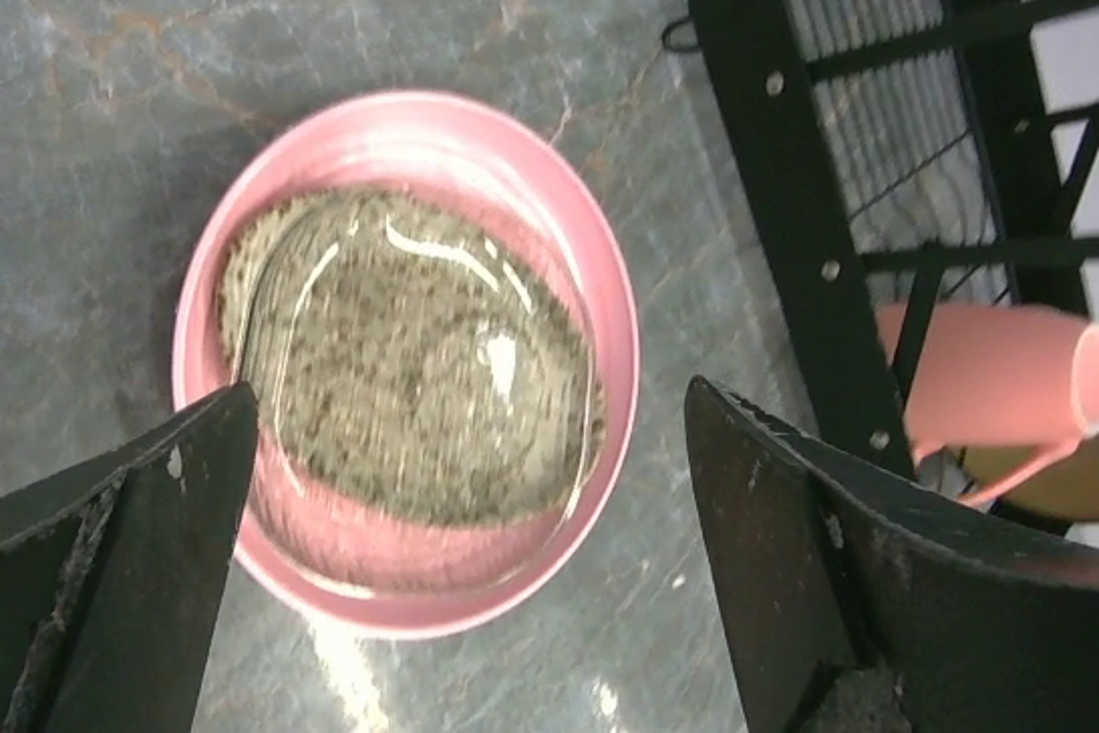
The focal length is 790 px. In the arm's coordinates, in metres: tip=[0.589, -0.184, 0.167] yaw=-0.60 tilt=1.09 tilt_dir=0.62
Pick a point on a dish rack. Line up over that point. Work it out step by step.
Dish rack: at (866, 53)
Going straight down, the gripper lands at: (240, 394)
Gap right in the image ≈ 0.239 m
Gap up in the image ≈ 0.144 m
Image right, in the arm's axes = (cos(yaw), sin(yaw)) = (cos(-0.60), sin(-0.60)) = (0.825, -0.565)
Image up, in the arm's axes = (-sin(yaw), cos(yaw)) = (0.565, 0.825)
Move = gap right × image right + gap up × image up = 0.239 × (0.825, -0.565) + 0.144 × (0.565, 0.825) = (0.279, -0.016) m
Target = tip + move = (0.589, -0.184) + (0.279, -0.016) = (0.868, -0.200) m
Distance to move = √(0.279² + (-0.016)²) = 0.279 m
Lined up before the move (within 0.02 m)? 0.279 ≥ 0.02, so no
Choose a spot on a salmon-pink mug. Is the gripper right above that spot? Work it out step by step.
Salmon-pink mug: at (1005, 375)
Going straight down, the gripper lands at: (240, 394)
Gap right in the image ≈ 0.366 m
Gap up in the image ≈ 0.004 m
Image right, in the arm's axes = (cos(yaw), sin(yaw)) = (cos(-0.60), sin(-0.60)) = (0.825, -0.565)
Image up, in the arm's axes = (-sin(yaw), cos(yaw)) = (0.565, 0.825)
Move = gap right × image right + gap up × image up = 0.366 × (0.825, -0.565) + 0.004 × (0.565, 0.825) = (0.304, -0.203) m
Target = tip + move = (0.589, -0.184) + (0.304, -0.203) = (0.893, -0.387) m
Distance to move = √(0.304² + (-0.203)²) = 0.366 m
Lined up (within 0.02 m)? 0.366 ≥ 0.02, so no
